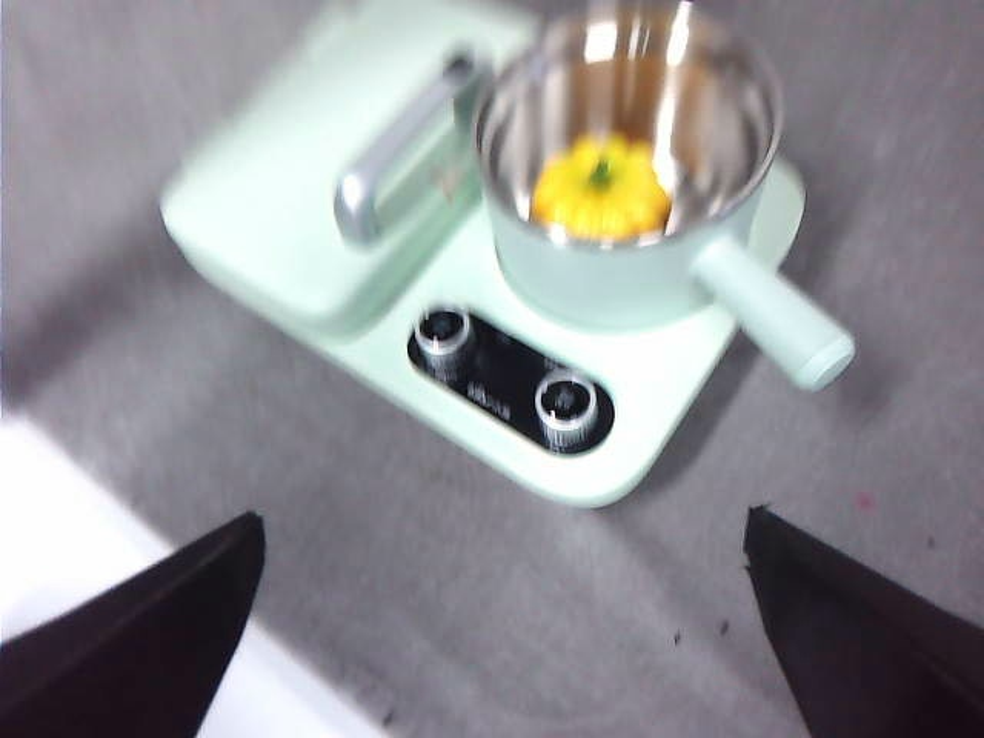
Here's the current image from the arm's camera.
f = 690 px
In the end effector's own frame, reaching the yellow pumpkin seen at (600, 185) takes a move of 5 centimetres right, 3 centimetres up and 29 centimetres forward.
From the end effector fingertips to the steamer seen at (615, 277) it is 24 centimetres.
